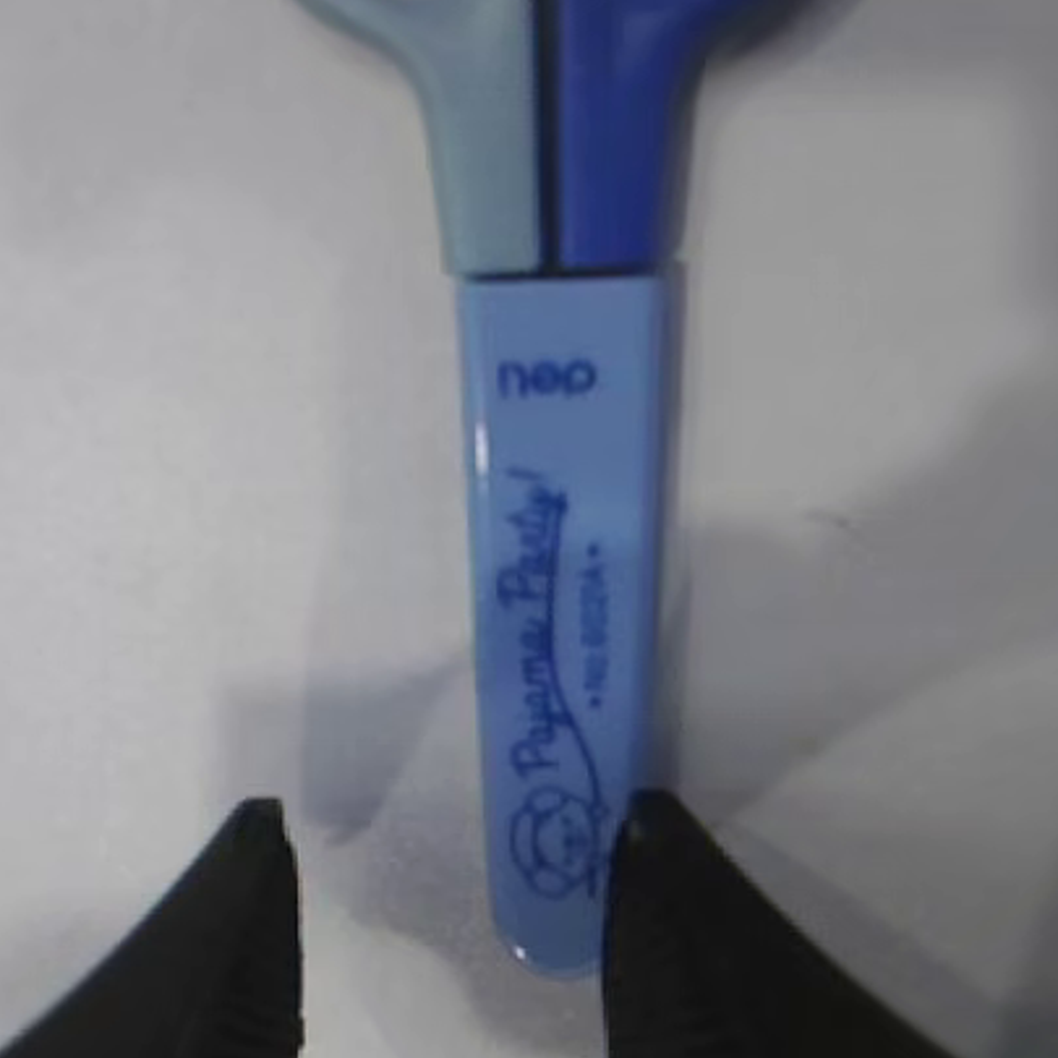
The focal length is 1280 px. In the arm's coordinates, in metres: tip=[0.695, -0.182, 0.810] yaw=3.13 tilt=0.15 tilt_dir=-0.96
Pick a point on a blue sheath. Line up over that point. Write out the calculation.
Blue sheath: at (568, 641)
Going straight down, the gripper lands at: (454, 787)
Gap right in the image ≈ 0.011 m
Gap up in the image ≈ 0.017 m
Image right, in the arm's axes = (cos(yaw), sin(yaw)) = (cos(3.13), sin(3.13)) = (-1.000, 0.012)
Image up, in the arm's axes = (-sin(yaw), cos(yaw)) = (-0.012, -1.000)
Move = gap right × image right + gap up × image up = 0.011 × (-1.000, 0.012) + 0.017 × (-0.012, -1.000) = (-0.011, -0.017) m
Target = tip + move = (0.695, -0.182) + (-0.011, -0.017) = (0.684, -0.199) m
Distance to move = √((-0.011)² + (-0.017)²) = 0.02025 m
Lined up to begin with (within 0.02 m)? 0.02025 ≥ 0.02, so no
